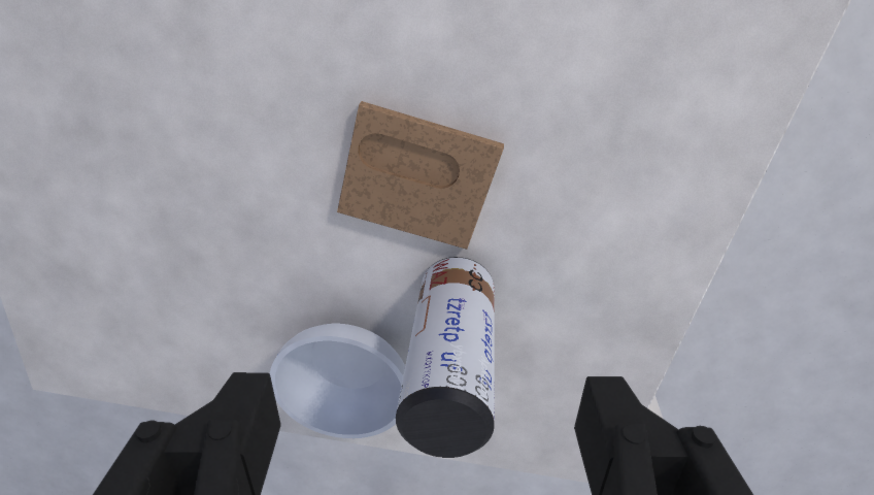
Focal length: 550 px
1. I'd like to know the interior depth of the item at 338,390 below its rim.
0.03 m
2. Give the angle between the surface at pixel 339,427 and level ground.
85 degrees
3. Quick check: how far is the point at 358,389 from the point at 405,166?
0.21 m
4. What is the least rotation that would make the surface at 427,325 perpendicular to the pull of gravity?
90 degrees
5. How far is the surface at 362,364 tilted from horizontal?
0 degrees
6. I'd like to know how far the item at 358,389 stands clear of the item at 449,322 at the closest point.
0.04 m
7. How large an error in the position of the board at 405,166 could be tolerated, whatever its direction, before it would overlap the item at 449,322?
0.01 m
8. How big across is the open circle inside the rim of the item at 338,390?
0.10 m
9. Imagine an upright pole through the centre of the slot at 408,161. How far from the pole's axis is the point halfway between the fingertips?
0.05 m
